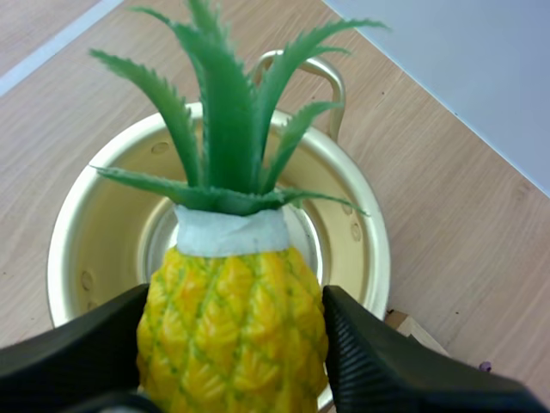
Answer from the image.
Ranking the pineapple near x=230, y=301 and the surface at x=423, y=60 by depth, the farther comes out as the surface at x=423, y=60.
